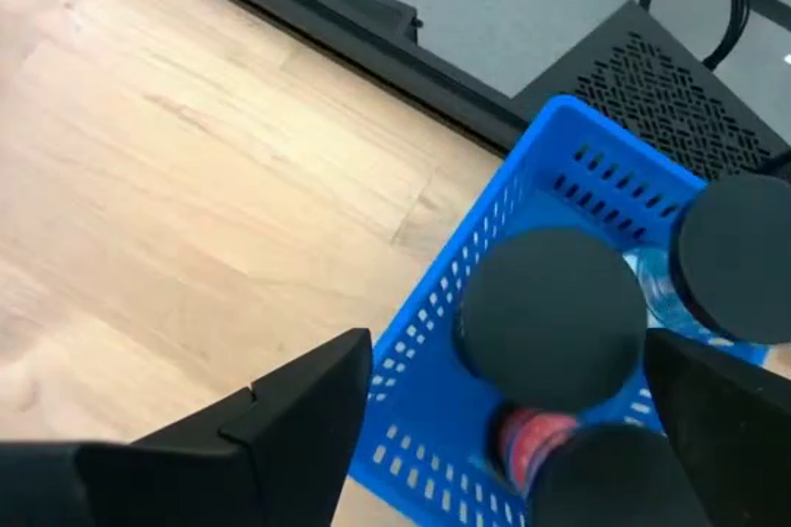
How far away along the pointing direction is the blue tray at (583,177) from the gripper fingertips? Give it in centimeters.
10.9 cm

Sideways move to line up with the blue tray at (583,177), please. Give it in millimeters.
42 mm right

